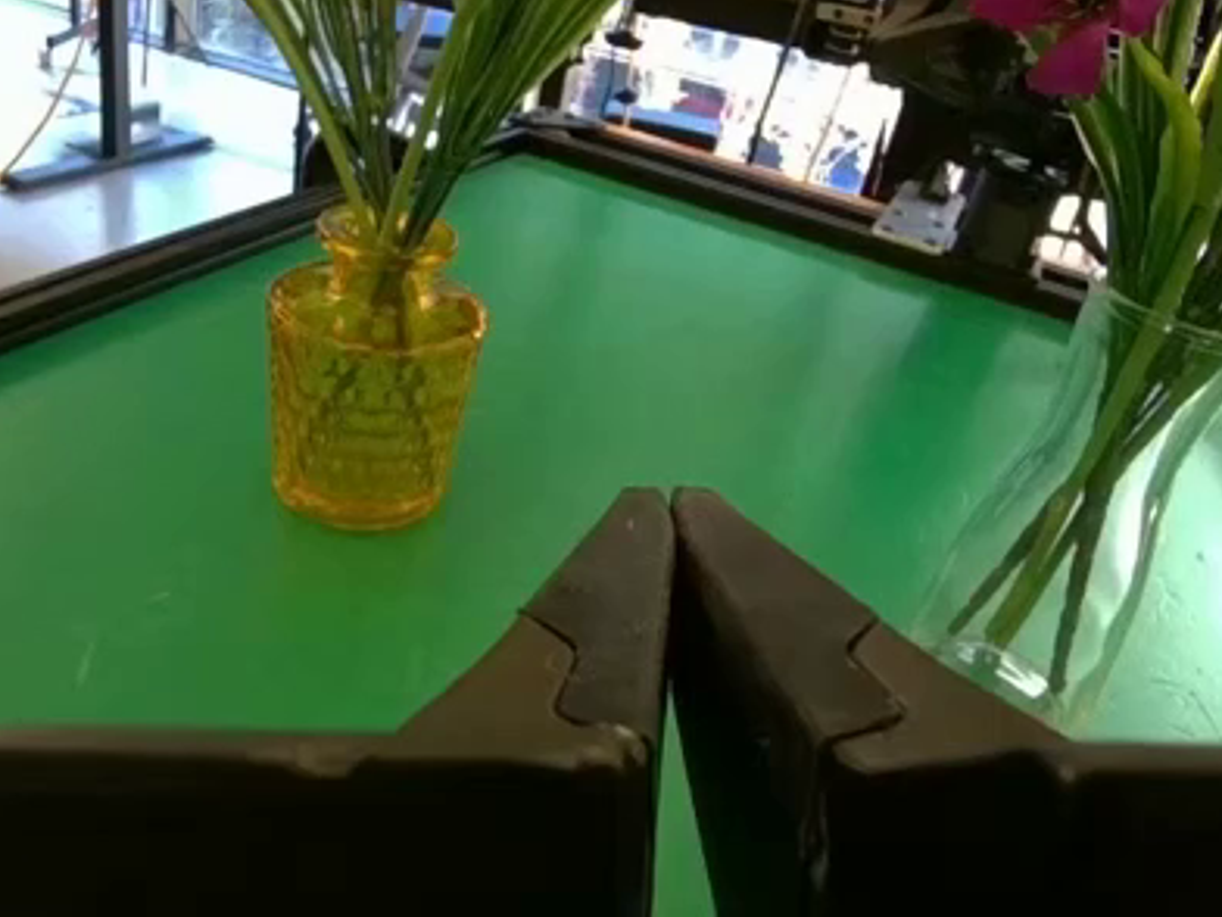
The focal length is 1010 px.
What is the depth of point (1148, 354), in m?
0.252
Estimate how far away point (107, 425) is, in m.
0.372
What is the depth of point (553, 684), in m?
0.065
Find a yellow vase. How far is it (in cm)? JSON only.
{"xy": [375, 325], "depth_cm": 31.6}
